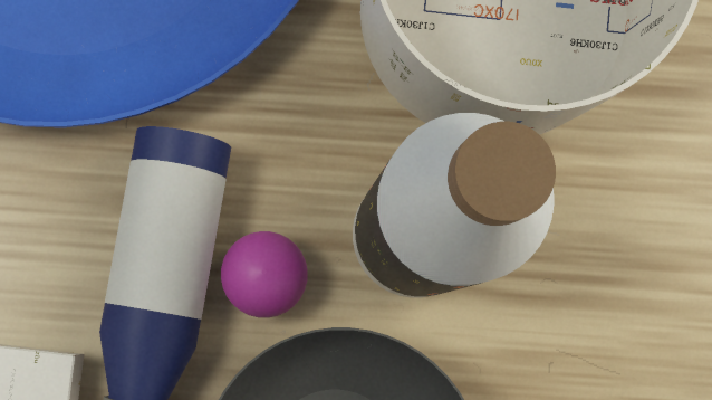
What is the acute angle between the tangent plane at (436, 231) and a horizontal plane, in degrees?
64
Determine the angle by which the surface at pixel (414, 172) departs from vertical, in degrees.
26
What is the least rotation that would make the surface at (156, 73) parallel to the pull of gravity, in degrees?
69
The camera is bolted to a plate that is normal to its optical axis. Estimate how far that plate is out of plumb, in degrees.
80
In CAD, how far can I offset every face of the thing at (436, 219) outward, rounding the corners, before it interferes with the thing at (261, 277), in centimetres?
2.5
